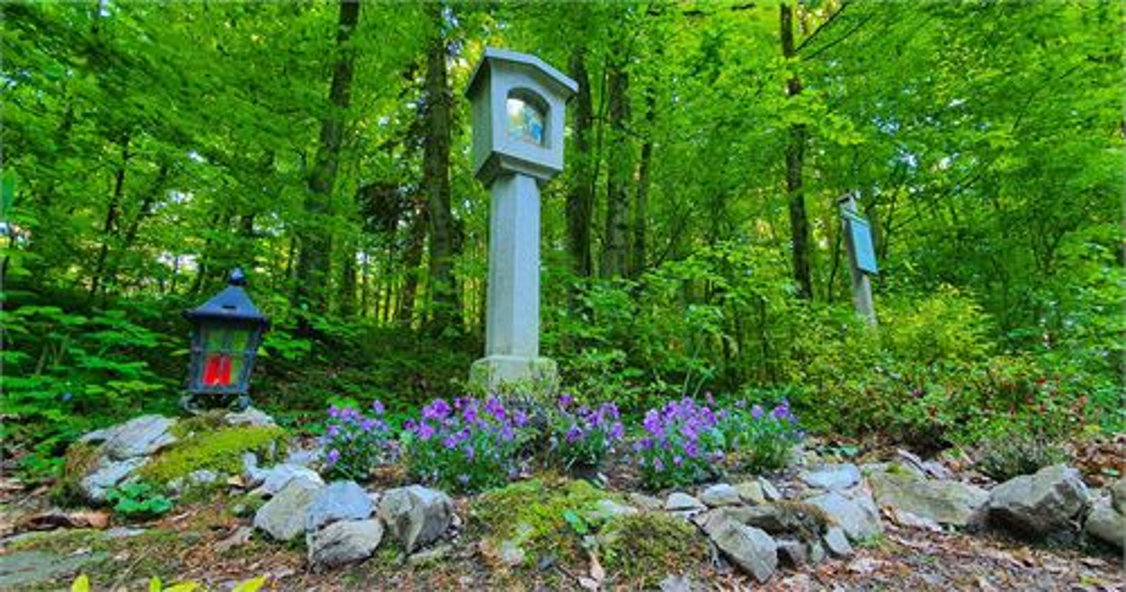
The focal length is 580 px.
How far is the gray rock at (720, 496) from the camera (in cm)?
251.4
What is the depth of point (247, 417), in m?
3.406
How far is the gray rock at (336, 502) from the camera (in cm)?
218.2
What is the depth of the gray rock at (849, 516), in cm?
254.3
